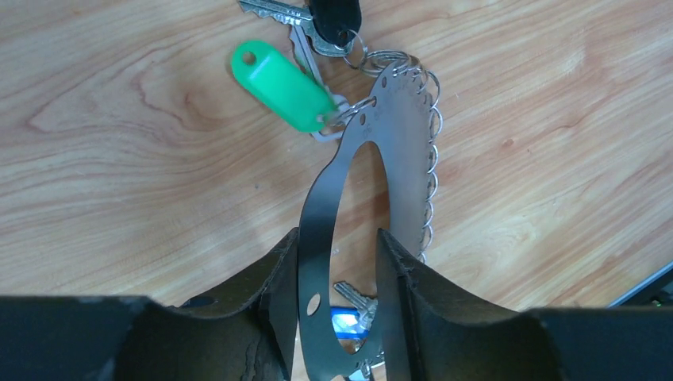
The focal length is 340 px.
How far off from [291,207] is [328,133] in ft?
0.144

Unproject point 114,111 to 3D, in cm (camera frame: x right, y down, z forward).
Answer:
(-9.2, -3.3, 13.8)

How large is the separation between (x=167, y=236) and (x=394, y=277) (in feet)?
0.393

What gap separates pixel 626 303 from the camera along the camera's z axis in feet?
1.283

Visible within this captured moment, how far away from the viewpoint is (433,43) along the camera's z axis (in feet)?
0.584

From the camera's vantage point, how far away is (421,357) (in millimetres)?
67

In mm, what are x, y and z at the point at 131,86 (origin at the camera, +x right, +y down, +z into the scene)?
(-85, -43, 137)

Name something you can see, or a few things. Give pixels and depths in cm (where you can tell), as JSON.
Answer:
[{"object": "green tag", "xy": [283, 86], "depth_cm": 14.9}, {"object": "dark-headed key", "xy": [333, 20], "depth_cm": 15.1}, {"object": "hoop", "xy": [407, 134]}, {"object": "blue tag", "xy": [344, 324], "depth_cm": 21.9}]

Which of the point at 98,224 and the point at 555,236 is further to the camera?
the point at 555,236

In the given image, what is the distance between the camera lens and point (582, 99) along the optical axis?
0.237 metres

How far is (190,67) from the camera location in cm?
14.1

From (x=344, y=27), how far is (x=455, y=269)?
0.187 m

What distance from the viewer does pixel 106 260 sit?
0.522 ft

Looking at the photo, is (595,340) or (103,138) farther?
(103,138)

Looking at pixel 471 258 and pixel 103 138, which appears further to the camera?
pixel 471 258

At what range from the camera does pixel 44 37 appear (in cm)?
12.1

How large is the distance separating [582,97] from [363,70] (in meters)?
0.170

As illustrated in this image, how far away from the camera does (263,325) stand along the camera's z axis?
7.1 centimetres
